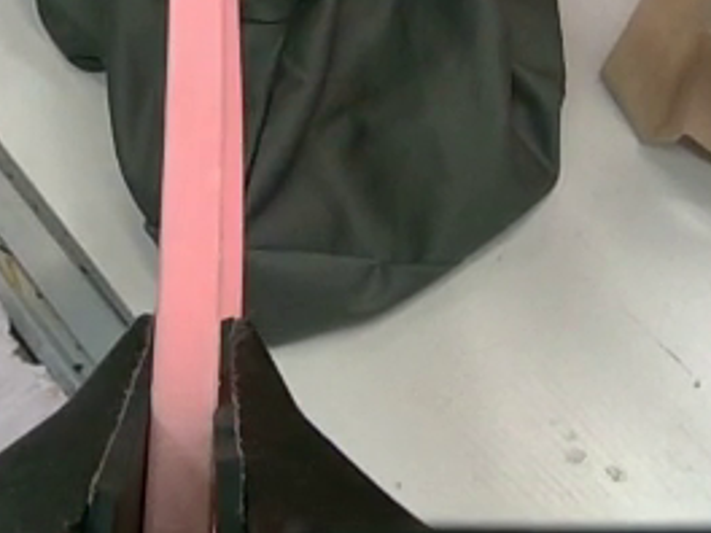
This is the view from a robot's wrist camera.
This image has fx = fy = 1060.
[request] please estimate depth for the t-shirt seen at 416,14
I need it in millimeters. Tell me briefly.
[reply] Relative to the camera, the t-shirt seen at 416,14 sits at a depth of 443 millimeters.
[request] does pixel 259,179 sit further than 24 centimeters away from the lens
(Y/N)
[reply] Y
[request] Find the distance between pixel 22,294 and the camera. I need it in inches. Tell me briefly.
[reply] Pixel 22,294 is at a depth of 19 inches.
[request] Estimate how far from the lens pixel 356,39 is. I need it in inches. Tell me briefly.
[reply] Looking through the camera, pixel 356,39 is about 17 inches away.
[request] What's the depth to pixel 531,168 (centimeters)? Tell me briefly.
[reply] From the viewpoint of this photo, pixel 531,168 is 44 centimeters away.
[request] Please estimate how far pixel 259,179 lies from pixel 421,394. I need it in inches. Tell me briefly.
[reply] The vector from pixel 259,179 to pixel 421,394 has a length of 4 inches.
